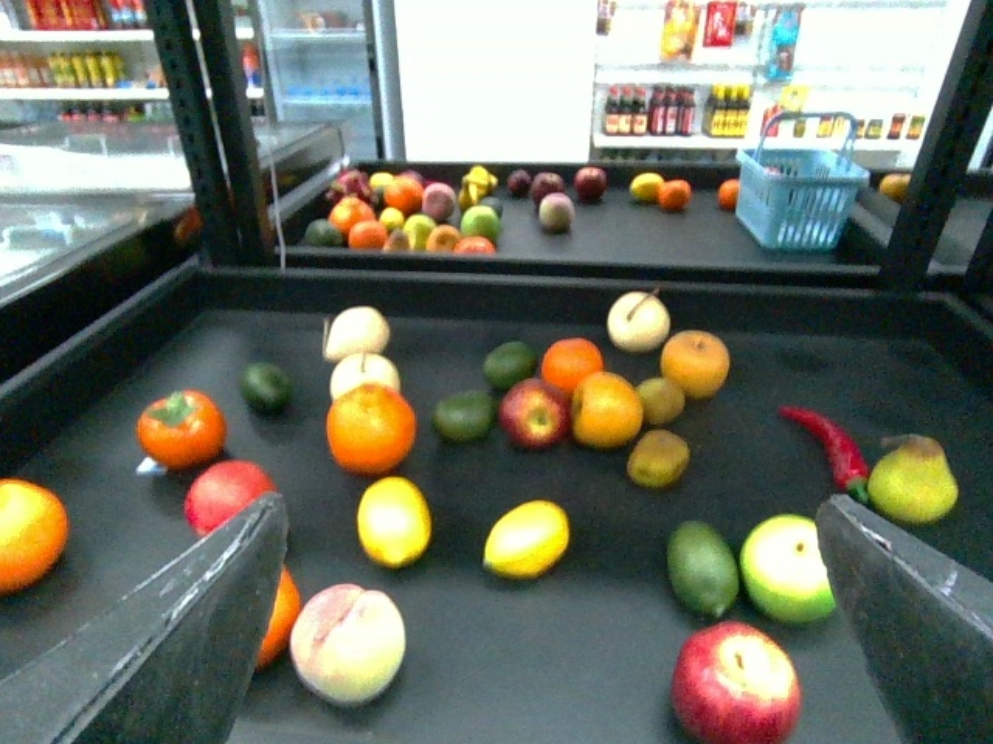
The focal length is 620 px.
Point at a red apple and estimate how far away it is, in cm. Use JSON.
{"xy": [733, 682], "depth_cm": 40.5}
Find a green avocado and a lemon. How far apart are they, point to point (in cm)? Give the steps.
Green avocado: pixel (703, 566), depth: about 52.8 cm
Lemon: pixel (528, 537), depth: about 56.1 cm
Gap in the image plane: about 15.0 cm
Depth gap = 56.1 - 52.8 = 3.3 cm
Straight-line distance = sqrt(gap in the image plane^2 + depth gap^2) = sqrt(15.0^2 + 3.3^2) = 15.4 cm
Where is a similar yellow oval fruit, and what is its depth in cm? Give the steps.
Position in the image: (394, 520)
Edges: (379, 481), (407, 565)
Span in pixels = sqrt((407 - 379)^2 + (565 - 481)^2) = 89 px
Physical span: about 8.8 cm
Depth = focal length * physical span / span in pixels = 620 * 8.8 / 89 = 61.3 cm
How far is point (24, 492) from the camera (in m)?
0.568
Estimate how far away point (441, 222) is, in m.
1.559
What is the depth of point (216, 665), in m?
0.080
